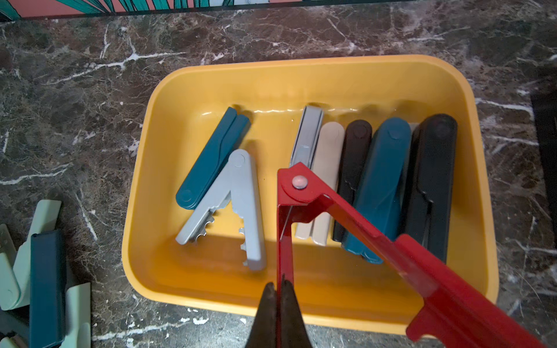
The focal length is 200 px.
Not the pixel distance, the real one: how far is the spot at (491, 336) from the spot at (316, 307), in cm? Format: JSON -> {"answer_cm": 13.7}
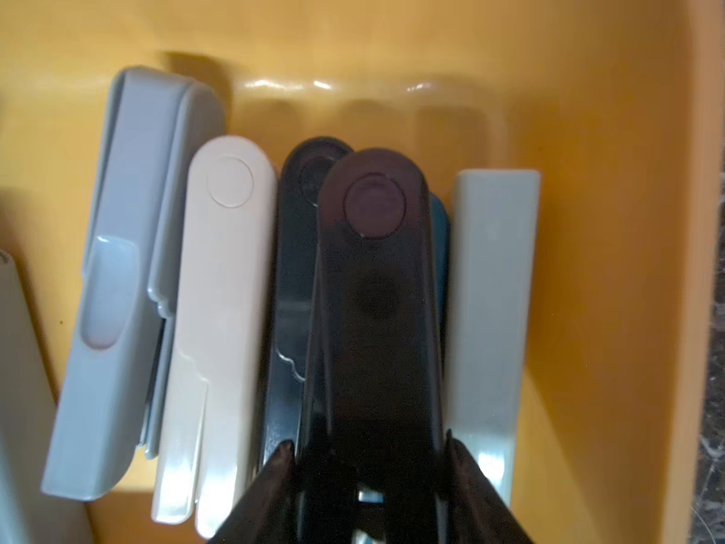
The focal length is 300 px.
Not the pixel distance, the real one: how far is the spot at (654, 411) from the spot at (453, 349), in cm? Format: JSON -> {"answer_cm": 5.2}
